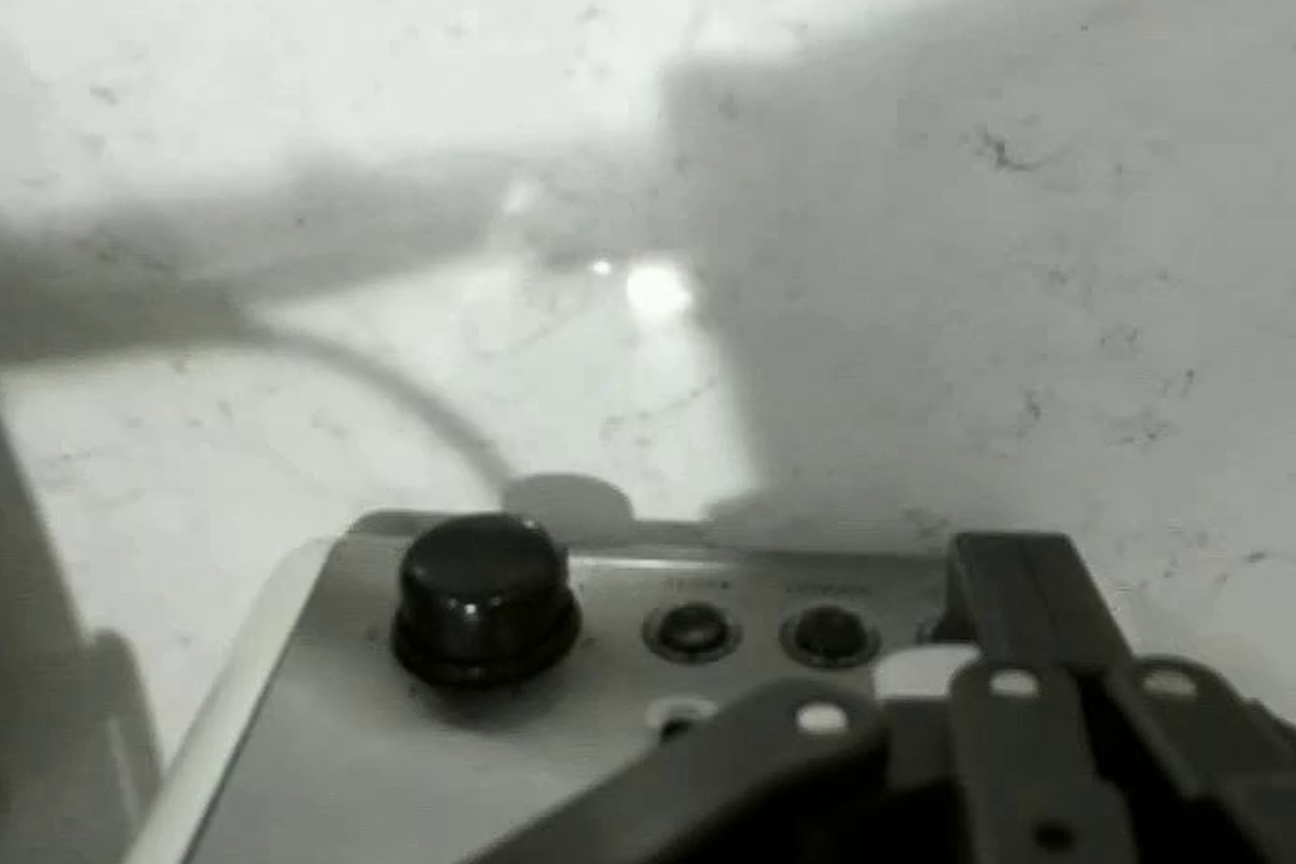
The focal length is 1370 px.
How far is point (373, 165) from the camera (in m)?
0.230
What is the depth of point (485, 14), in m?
0.216
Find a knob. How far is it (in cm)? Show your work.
Pixel: (481, 595)
Opposite edges: (399, 602), (576, 602)
Apparent span = 576 − 399 = 177 px
Physical span ≈ 2.7 cm
Depth = focal length × physical span ÷ apparent span = 1370 × 2.7 ÷ 177 = 20.9 cm
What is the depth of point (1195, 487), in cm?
26.4
